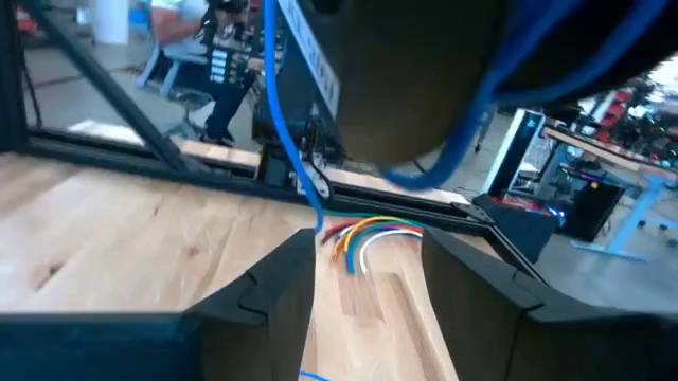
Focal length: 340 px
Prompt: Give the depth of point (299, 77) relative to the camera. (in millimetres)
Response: 447 mm.

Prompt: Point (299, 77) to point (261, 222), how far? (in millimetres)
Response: approx 198 mm

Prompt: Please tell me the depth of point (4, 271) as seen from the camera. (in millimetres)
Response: I'd estimate 289 mm.

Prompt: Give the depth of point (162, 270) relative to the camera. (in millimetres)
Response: Depth: 334 mm.

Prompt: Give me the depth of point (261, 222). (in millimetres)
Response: Depth: 455 mm.

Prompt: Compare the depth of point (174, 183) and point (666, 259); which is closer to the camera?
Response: Pretty sure it's point (174, 183).

